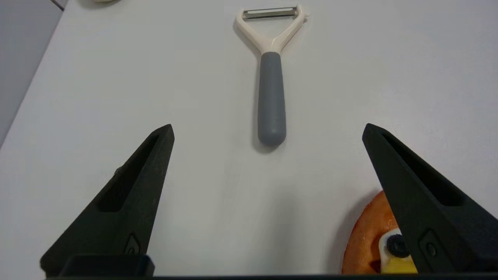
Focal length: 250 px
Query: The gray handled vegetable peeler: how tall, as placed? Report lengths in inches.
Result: 0.9 in
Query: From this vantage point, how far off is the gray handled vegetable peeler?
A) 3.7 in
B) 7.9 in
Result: B)
